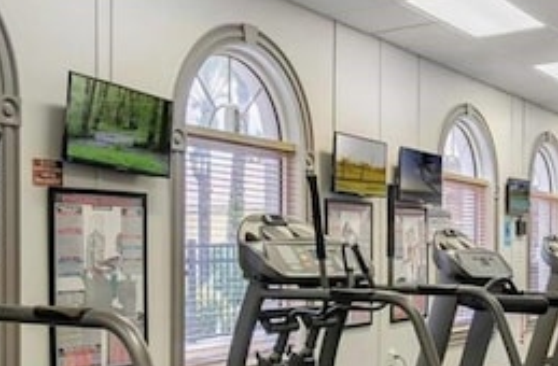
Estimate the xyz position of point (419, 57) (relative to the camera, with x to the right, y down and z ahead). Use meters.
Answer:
(1.21, -1.07, 7.40)

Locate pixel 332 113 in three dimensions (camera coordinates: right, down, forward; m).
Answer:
(0.40, -0.50, 6.27)

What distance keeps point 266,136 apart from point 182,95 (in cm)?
104

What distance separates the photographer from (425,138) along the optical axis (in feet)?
24.3

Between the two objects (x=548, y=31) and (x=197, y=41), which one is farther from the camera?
(x=548, y=31)

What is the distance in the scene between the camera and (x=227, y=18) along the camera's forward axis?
5.39m

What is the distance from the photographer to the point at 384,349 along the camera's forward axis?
21.6ft

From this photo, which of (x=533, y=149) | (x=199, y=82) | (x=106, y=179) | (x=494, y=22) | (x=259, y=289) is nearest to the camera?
(x=259, y=289)

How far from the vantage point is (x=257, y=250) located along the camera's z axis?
12.4 feet

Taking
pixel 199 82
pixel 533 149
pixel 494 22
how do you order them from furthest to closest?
pixel 533 149
pixel 494 22
pixel 199 82

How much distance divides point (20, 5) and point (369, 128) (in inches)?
125

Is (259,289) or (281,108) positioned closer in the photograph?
(259,289)

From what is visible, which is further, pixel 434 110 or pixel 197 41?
pixel 434 110

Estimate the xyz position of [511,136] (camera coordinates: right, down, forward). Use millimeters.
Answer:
(2503, -483, 9075)

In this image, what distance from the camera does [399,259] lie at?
695 cm

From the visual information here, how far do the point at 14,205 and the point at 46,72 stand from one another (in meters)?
0.70

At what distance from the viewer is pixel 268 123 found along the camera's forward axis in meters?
5.95

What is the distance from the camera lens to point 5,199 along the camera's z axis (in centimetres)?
398

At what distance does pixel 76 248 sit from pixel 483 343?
8.51 ft

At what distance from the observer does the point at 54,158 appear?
425 centimetres

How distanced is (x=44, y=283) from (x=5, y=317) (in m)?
2.12

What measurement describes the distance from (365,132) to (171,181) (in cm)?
220

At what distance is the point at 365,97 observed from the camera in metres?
6.65
